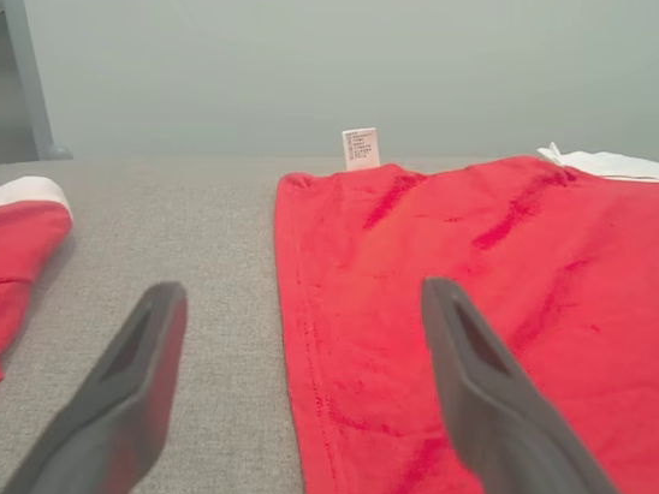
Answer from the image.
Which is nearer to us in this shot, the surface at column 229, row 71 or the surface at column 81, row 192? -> Going with the surface at column 81, row 192.
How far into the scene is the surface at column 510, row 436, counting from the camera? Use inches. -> It's roughly 2.8 inches from the lens.
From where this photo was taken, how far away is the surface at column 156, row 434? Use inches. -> Roughly 3.3 inches.
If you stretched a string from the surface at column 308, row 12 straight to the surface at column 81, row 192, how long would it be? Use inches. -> Approximately 17.2 inches.
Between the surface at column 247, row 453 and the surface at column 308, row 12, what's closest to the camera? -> the surface at column 247, row 453
